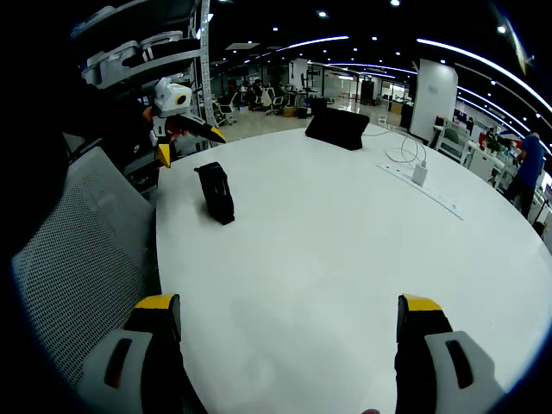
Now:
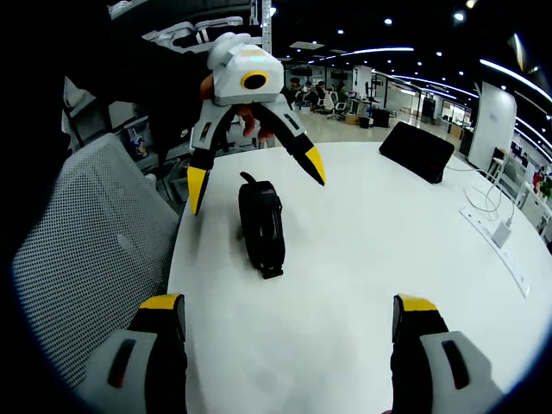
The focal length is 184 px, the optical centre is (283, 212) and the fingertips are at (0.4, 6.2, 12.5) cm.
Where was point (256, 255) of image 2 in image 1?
[215, 209]
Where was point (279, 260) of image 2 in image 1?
[230, 209]
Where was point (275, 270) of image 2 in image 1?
[229, 217]
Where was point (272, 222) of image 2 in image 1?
[223, 185]
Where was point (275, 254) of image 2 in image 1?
[227, 205]
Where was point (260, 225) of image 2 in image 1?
[215, 186]
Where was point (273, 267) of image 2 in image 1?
[227, 215]
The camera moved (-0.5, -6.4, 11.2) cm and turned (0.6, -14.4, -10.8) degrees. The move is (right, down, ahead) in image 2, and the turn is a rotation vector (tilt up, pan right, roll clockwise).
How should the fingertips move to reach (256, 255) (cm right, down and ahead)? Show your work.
Same point in image 1: (215, 209)
Lens distortion: small
Corrected for the turn = (215, 209) rotated by (-0.6, 14.4, 10.8) degrees = (265, 203)
Shift in y = 203 - 255 = -52 px
Pixels from centre = 203 - 212 = -9 px
Depth = (focal length · move down - pixels from centre · move ahead) / shift = (184 · (-6.4) - (-9) · 11.2) / (-52) = (-1177.6 - (-100.8)) / (-52) = -1076.8 / (-52) = 20.7 cm
Right of the camera ≈ -3.1 cm
Down from the camera ≈ 5.1 cm
From the fingertips = (right, down, depth) - fingertips = (-3.1, 5.1, 20.7) - (0.4, 6.2, 12.5) = (-3.5, -1.1, 8.2) cm
Between the fingers? no
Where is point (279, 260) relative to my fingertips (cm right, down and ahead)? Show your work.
Same point in image 1: (230, 209)
Lens distortion: small
Corrected for the turn = (230, 209) rotated by (-0.6, 14.4, 10.8) degrees = (279, 206)
Shift in y = 206 - 260 = -54 px
Pixels from centre = 206 - 212 = -6 px
Depth = (focal length · move down - pixels from centre · move ahead) / shift = (184 · (-6.4) - (-6) · 11.2) / (-54) = (-1177.6 - (-67.2)) / (-54) = -1110.4 / (-54) = 20.6 cm
Right of the camera = (x - centre x) · depth / focal length = (279 - 283) · 20.6 / 184 = -0.4 cm
Down from the camera = (y - centre y) · depth / focal length = (260 - 212) · 20.6 / 184 = 5.4 cm
From the fingertips = (right, down, depth) - fingertips = (-0.4, 5.4, 20.6) - (0.4, 6.2, 12.5) = (-0.8, -0.8, 8.1) cm
Between the fingers? no
